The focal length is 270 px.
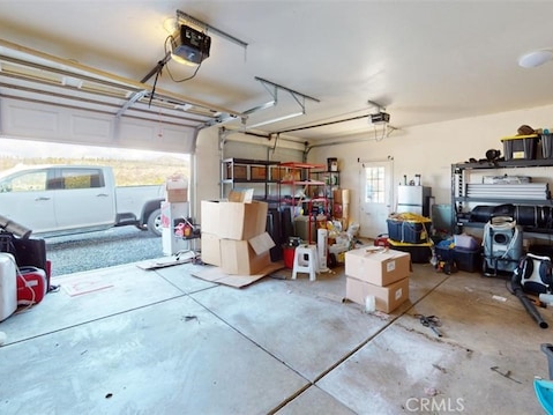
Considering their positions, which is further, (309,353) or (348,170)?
(348,170)

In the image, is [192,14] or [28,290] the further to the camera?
[28,290]

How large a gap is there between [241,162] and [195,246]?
5.83 feet

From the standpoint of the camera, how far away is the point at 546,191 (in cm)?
328

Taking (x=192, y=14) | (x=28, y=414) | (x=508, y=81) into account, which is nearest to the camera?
(x=28, y=414)

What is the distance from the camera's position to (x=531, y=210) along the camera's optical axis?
3.40 m

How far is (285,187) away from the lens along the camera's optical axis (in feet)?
21.6

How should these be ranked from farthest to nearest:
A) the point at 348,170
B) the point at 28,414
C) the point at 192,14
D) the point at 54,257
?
the point at 348,170, the point at 54,257, the point at 192,14, the point at 28,414

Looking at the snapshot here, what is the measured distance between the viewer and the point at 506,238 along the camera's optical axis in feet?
10.6

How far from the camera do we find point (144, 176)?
659cm

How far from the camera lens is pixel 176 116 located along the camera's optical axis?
14.7 ft

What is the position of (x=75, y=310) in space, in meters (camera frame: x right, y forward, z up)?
(-1.96, 3.01, -1.03)

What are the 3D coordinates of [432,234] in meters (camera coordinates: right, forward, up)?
(2.86, 4.59, -0.48)

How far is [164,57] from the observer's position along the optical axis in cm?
269

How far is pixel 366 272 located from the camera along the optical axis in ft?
8.67

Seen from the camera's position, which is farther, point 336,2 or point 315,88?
point 315,88

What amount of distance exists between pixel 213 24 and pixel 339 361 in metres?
2.62

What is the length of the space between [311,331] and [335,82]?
2671mm

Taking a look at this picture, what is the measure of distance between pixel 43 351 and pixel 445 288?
3.85 metres

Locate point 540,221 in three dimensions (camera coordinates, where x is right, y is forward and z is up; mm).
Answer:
(3689, 3309, -193)

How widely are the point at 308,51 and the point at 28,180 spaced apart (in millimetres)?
5204

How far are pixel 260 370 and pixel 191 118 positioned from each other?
154 inches

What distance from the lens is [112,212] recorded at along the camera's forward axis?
19.7 ft
